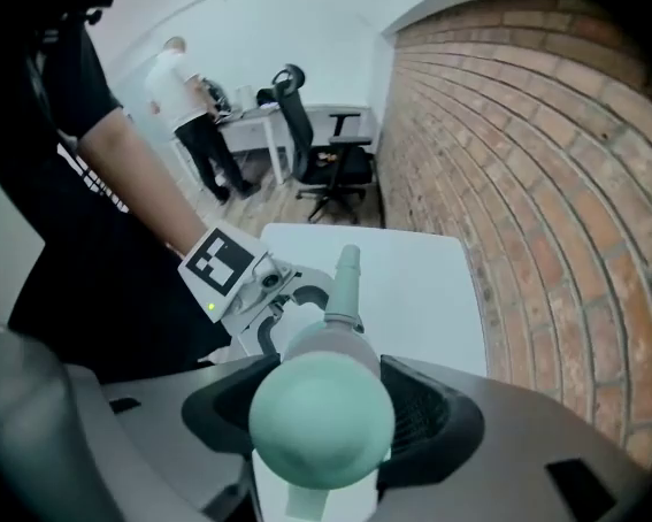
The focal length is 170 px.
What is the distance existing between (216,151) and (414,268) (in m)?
1.776

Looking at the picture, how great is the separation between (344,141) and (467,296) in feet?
3.049

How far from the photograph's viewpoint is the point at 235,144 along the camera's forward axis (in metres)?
2.066

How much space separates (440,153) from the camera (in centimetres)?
55.1

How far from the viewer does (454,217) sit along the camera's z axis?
1.578ft

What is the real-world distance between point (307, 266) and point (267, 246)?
0.820 ft

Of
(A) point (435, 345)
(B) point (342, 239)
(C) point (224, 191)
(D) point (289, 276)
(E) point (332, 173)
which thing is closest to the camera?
(D) point (289, 276)

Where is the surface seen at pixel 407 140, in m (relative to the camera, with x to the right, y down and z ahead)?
(0.492, -0.744, 0.898)

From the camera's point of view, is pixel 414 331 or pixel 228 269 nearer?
pixel 228 269

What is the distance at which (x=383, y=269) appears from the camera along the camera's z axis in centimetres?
41.0

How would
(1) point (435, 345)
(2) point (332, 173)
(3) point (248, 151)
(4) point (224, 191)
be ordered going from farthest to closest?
(3) point (248, 151), (4) point (224, 191), (2) point (332, 173), (1) point (435, 345)

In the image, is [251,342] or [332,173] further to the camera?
[332,173]

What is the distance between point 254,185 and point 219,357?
1671 millimetres

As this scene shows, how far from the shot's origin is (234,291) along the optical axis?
15.5 cm

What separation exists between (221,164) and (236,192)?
0.418 m

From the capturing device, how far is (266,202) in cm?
166.6

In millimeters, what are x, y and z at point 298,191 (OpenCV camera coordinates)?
(-265, -670, 1610)

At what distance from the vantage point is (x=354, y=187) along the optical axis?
1528 millimetres

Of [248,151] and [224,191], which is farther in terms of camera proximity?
[248,151]

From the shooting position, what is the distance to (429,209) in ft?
2.142

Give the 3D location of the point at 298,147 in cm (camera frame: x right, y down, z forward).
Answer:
(-19.0, -77.9, 108.2)

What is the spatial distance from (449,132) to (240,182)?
1.771 m

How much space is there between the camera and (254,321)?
17.4 centimetres
